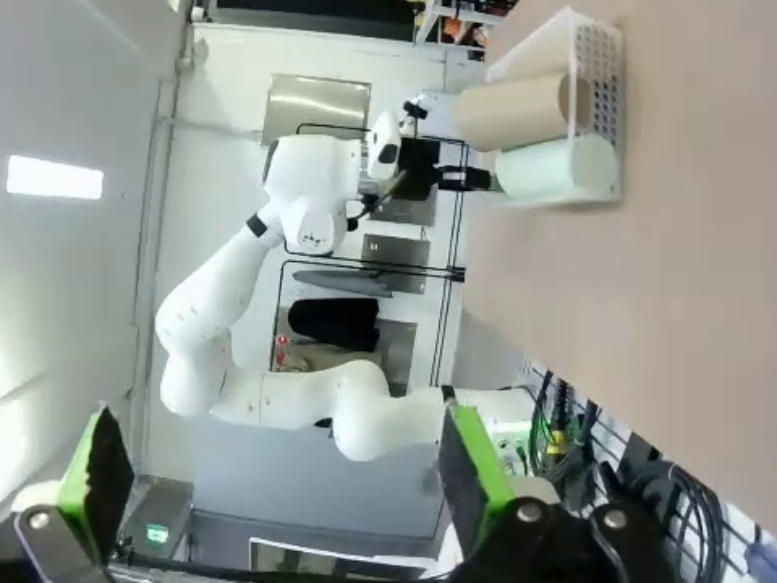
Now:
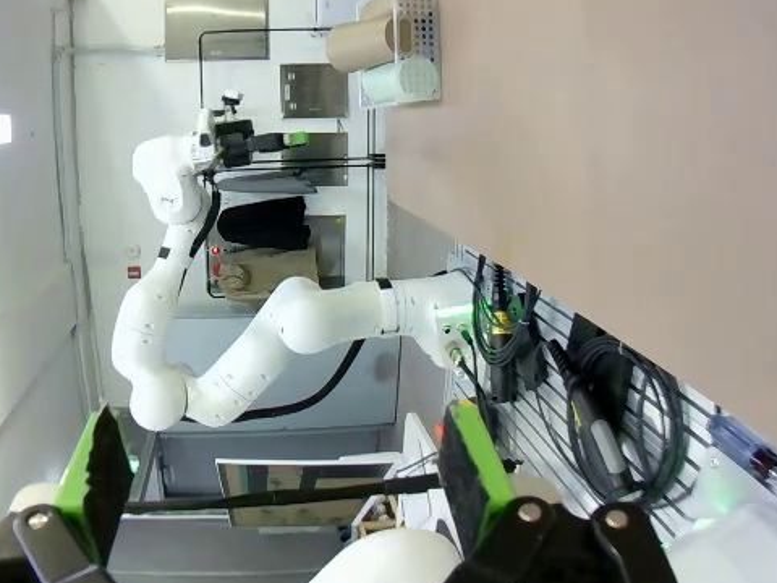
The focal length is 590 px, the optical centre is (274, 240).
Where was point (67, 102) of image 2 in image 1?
[160, 171]
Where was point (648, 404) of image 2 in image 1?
[689, 530]
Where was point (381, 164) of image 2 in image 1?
[460, 277]
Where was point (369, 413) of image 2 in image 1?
[410, 525]
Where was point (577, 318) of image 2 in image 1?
[632, 438]
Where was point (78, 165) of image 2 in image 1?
[161, 235]
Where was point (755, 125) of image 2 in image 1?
out of view
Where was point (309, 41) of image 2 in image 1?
hidden
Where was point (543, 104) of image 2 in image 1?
[623, 222]
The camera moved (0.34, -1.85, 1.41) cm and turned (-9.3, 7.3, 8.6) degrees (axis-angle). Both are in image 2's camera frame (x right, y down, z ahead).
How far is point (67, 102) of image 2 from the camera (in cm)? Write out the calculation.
Same point in image 1: (160, 171)
Lens distortion: too large to triangulate
Depth ≈ 390.2 cm
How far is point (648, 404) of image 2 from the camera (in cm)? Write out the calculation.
Same point in image 1: (689, 530)
Lens distortion: too large to triangulate
Depth ≈ 56.2 cm
